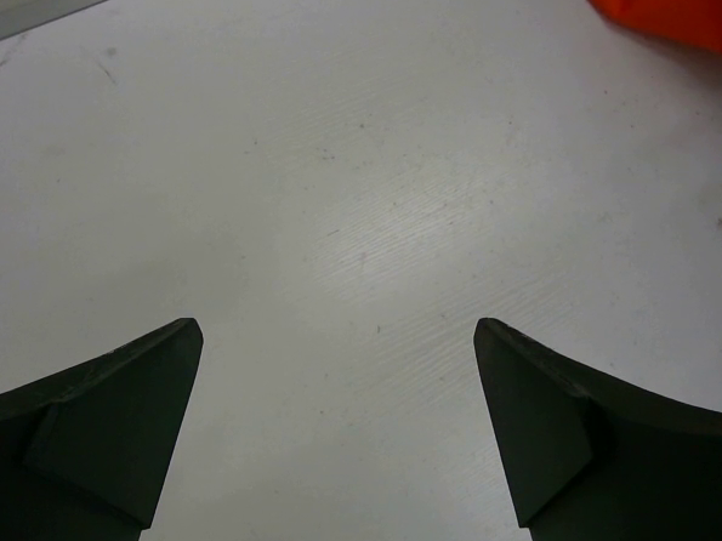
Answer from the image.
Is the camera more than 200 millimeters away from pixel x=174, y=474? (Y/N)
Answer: Y
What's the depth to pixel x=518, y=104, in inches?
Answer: 16.9 inches
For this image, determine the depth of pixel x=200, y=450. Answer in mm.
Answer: 348 millimeters
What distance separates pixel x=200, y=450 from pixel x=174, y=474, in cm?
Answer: 2.5 centimeters
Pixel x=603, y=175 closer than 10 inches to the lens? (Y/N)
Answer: N
